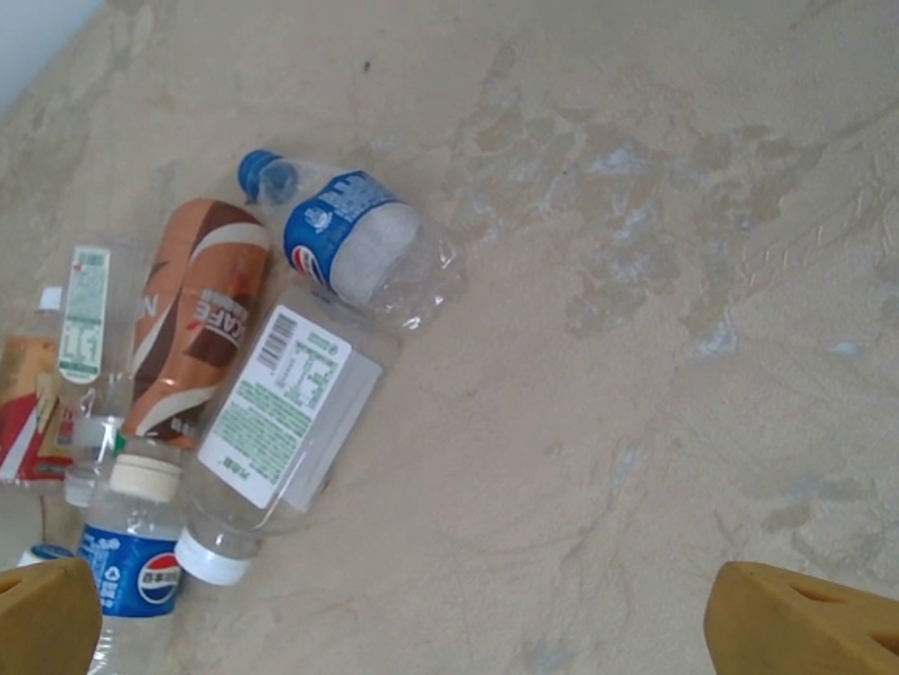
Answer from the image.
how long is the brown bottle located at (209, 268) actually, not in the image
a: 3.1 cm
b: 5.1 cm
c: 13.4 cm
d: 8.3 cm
c
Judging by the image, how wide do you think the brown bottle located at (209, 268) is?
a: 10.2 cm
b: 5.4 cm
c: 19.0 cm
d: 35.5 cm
b
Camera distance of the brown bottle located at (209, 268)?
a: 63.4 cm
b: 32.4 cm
b
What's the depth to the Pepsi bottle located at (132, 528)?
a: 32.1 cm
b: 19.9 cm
a
